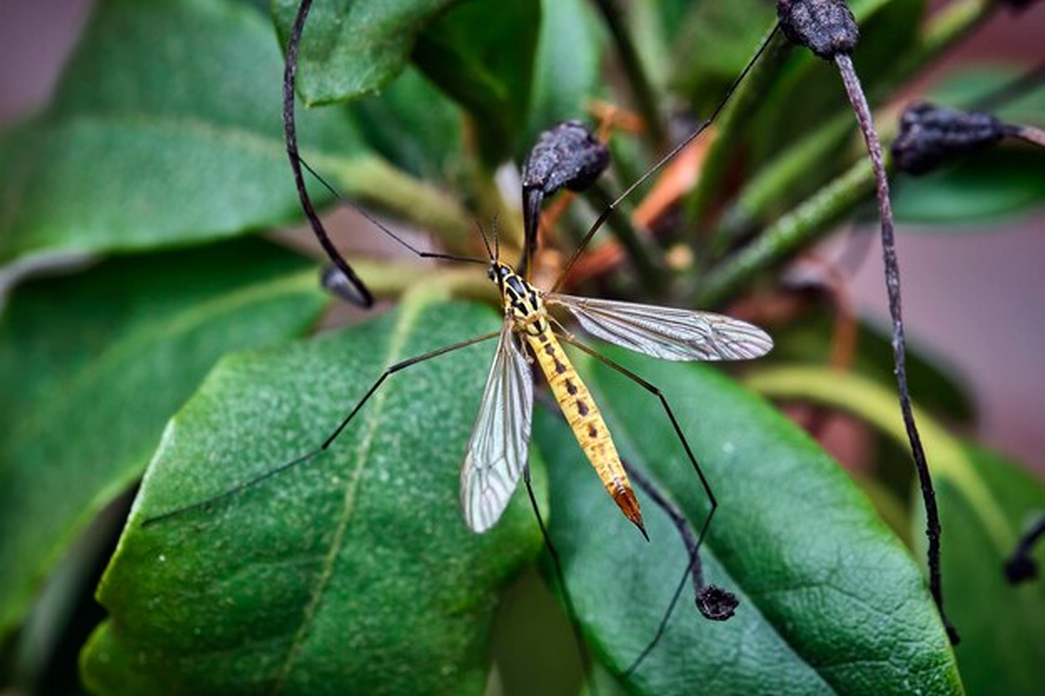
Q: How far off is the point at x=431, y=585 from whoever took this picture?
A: 10.8cm
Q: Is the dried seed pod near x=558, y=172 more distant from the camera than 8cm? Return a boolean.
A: True
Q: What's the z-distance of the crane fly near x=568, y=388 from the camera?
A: 11.3cm
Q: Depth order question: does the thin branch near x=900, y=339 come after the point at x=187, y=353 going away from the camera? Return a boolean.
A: False
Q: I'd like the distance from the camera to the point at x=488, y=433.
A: 10.8cm
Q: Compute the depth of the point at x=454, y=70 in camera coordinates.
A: 11.4cm
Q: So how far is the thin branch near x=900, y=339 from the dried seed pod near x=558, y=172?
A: 2.2cm
